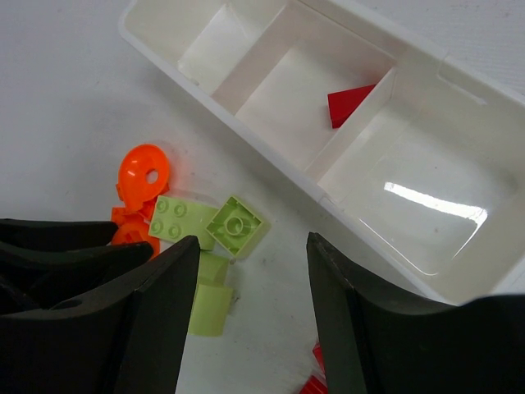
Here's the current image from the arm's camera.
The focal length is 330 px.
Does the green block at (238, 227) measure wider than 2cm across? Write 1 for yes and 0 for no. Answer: 1
